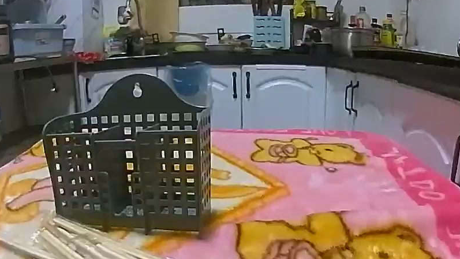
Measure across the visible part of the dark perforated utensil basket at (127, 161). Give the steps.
Physical size ≈ 17.5 cm
Opposite edges: (126, 76), (126, 228)
Apparent size = 228 - 76 = 152 px
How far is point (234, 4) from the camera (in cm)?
205.9
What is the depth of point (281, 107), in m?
1.65
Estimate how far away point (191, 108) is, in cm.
39.4
